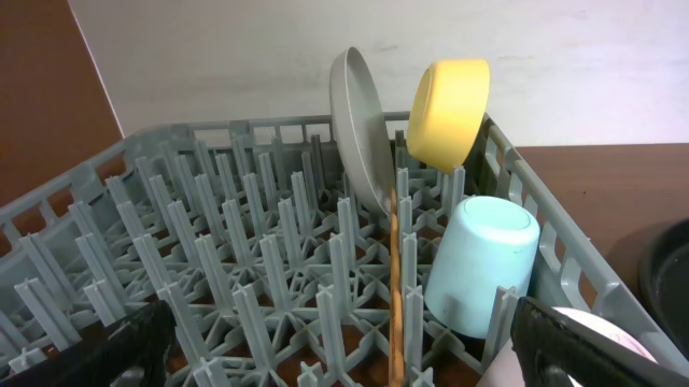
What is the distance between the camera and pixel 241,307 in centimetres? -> about 23.7 cm
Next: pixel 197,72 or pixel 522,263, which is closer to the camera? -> pixel 522,263
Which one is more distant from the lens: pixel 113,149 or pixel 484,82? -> pixel 113,149
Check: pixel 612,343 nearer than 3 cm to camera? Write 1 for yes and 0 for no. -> 0
